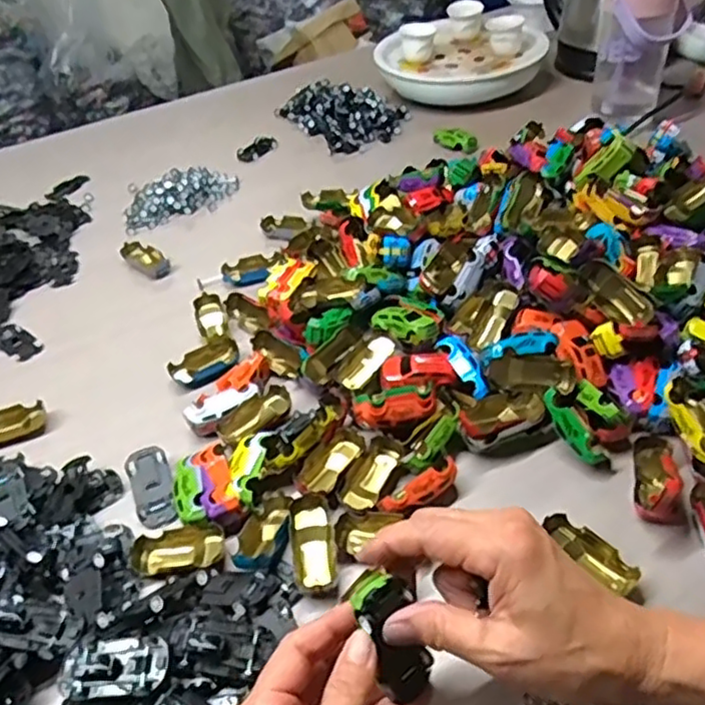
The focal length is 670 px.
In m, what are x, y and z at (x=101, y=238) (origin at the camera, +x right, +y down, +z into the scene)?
(-0.298, -0.135, 0.799)

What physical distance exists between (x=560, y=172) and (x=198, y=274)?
0.397m

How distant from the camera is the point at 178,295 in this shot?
0.706 meters

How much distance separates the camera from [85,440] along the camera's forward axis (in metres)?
0.560

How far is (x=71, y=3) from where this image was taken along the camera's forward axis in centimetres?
209.7

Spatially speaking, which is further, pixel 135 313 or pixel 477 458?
pixel 135 313

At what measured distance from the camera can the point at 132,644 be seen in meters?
0.398

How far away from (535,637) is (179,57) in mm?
2150

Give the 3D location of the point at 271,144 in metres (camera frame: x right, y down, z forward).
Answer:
(-0.113, -0.291, 0.939)

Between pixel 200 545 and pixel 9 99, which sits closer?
pixel 200 545

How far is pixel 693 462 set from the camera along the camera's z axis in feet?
1.535

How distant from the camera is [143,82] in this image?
213.1 cm

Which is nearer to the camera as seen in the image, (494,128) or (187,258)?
(187,258)

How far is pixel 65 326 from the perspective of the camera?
26.96 inches

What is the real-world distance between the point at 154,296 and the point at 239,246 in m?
0.113

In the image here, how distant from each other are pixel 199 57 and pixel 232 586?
189.3 centimetres

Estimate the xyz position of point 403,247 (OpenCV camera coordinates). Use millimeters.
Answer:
(48, -100, 639)

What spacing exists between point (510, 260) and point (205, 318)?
299 millimetres

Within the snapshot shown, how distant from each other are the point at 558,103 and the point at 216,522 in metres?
0.791

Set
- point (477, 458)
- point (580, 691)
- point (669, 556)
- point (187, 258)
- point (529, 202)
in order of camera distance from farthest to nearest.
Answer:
point (187, 258) > point (529, 202) > point (477, 458) > point (669, 556) > point (580, 691)

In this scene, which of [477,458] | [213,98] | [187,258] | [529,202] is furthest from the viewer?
[213,98]

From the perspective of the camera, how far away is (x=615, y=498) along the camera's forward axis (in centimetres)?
47.4

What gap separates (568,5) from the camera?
1.007 m
